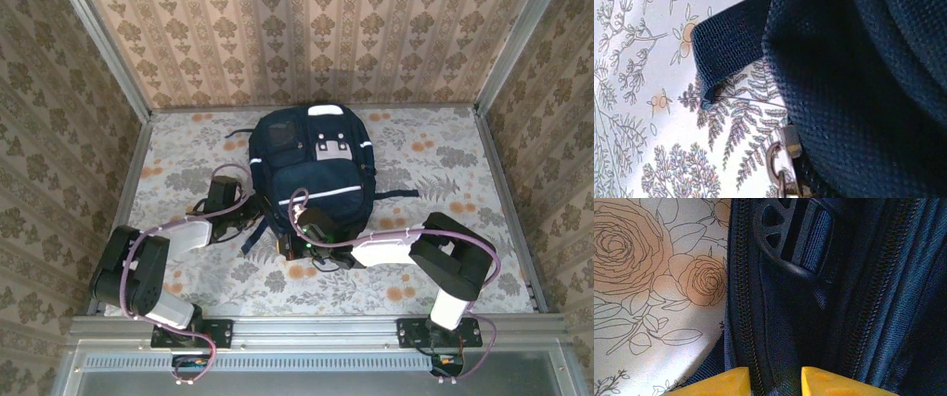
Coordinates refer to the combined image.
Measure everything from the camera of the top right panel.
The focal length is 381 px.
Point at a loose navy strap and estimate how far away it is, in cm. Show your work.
Pixel: (727, 41)
Edge pixels: (710, 18), (752, 62)
Apparent size = sqrt((752 - 710)**2 + (62 - 18)**2) = 61 px
True size ~ 2.5 cm
Distance from the camera = focal length * true size / apparent size = 381 * 2.5 / 61 = 15.6 cm
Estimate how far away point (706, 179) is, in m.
0.187
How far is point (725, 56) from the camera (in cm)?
15.6
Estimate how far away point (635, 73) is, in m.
0.244
